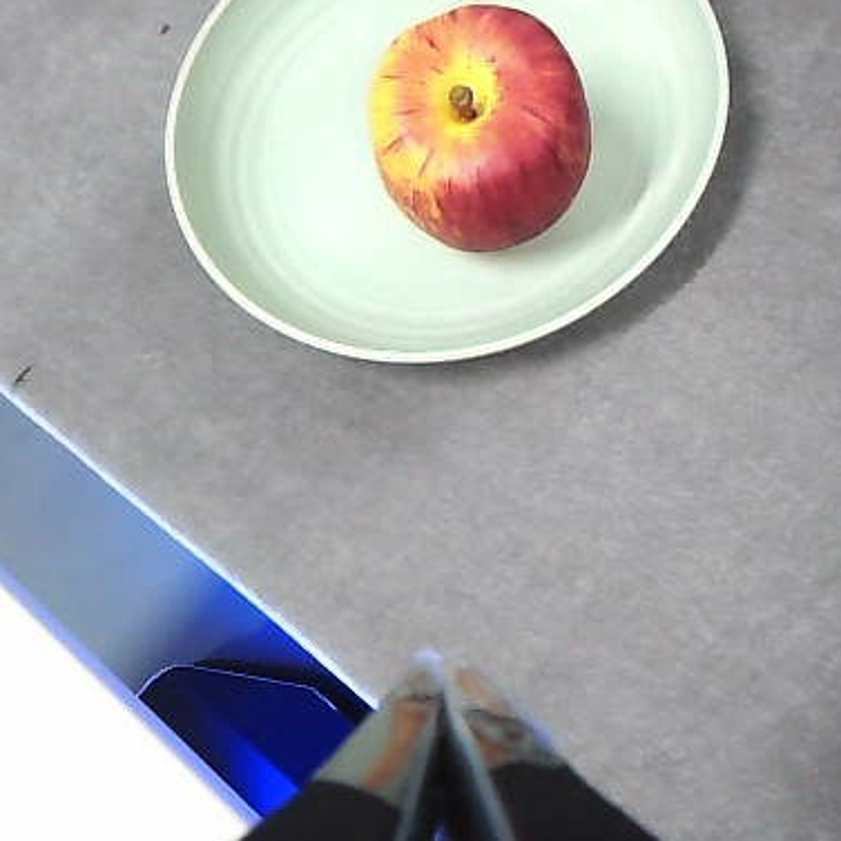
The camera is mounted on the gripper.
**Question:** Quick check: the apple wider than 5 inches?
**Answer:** No.

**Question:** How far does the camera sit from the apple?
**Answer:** I'd estimate 11.9 inches.

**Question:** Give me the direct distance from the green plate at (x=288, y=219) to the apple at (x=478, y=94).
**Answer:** Just about 4.0 inches.

